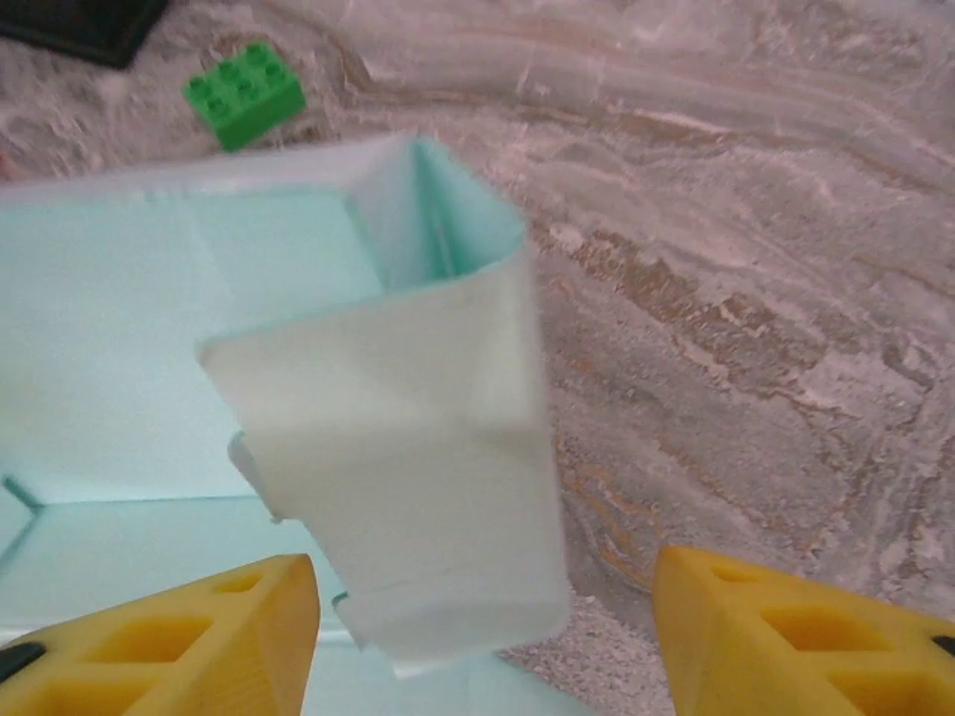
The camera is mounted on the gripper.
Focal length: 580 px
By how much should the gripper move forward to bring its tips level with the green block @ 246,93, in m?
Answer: About 0.235 m
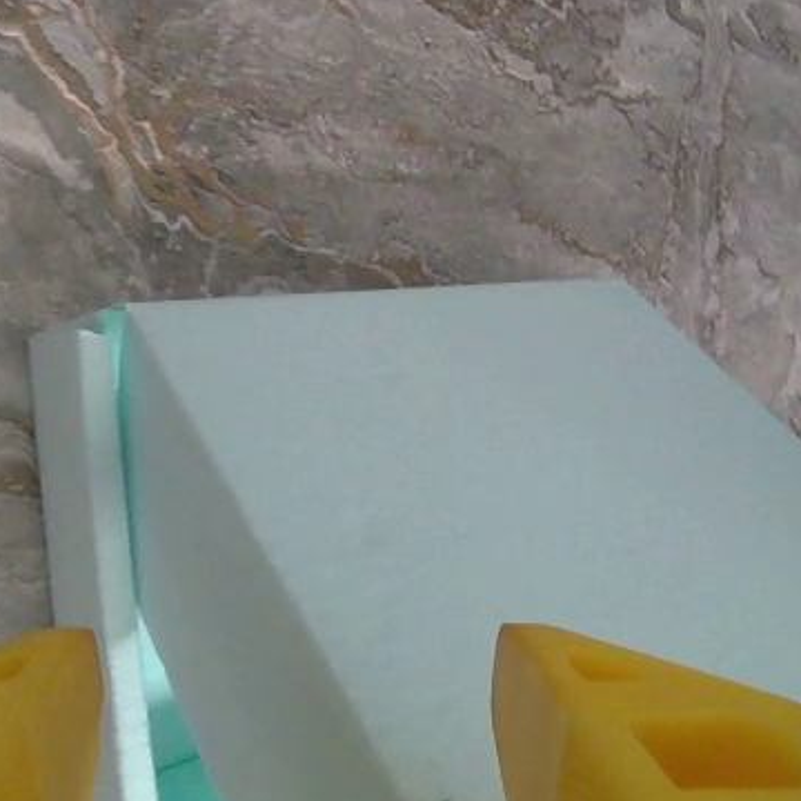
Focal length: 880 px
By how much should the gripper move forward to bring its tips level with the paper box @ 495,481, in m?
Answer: About 0.059 m
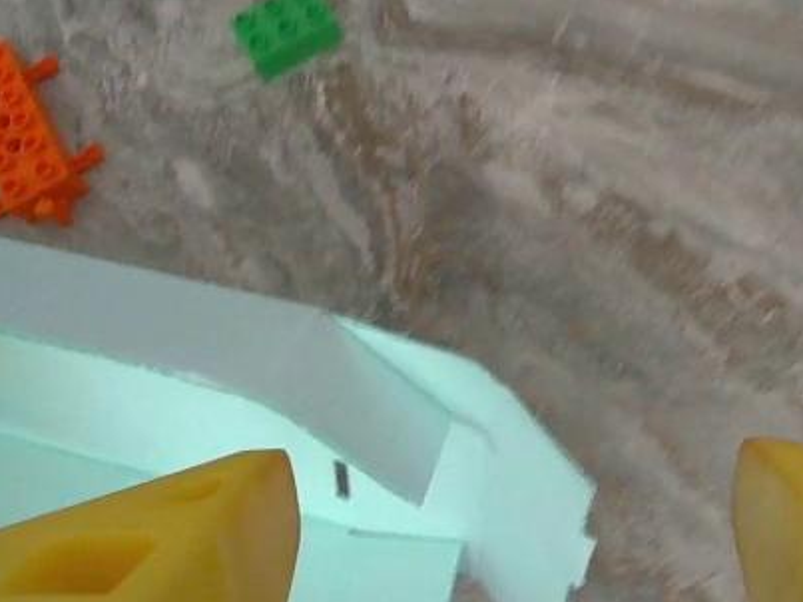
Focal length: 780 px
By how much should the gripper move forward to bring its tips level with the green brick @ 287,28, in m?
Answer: About 0.320 m
